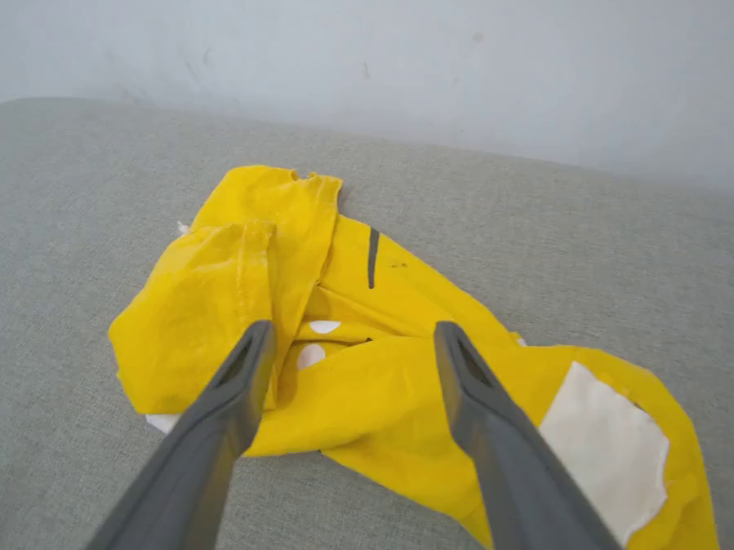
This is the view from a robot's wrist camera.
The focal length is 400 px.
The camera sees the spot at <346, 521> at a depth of 197 mm.
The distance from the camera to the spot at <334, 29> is 456 mm.
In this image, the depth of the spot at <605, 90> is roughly 418 mm.
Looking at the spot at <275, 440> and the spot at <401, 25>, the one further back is the spot at <401, 25>.
